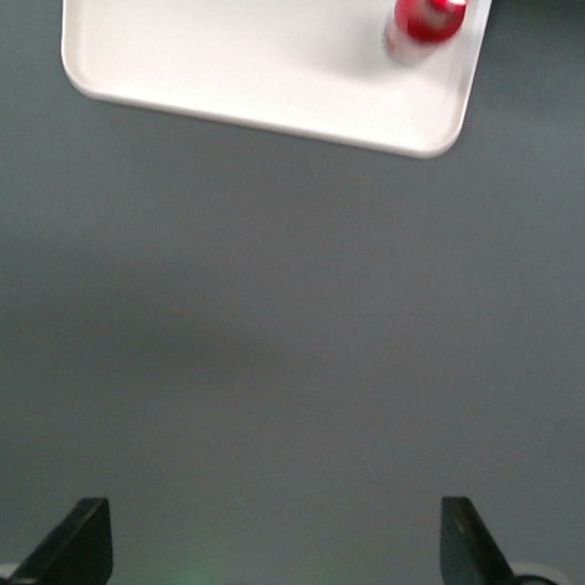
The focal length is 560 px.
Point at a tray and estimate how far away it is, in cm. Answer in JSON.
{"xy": [240, 45], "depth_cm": 51.4}
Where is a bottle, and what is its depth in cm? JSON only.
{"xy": [427, 8], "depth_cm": 38.0}
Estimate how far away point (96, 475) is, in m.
0.653
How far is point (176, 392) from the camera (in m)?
0.620
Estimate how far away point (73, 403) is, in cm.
62.5
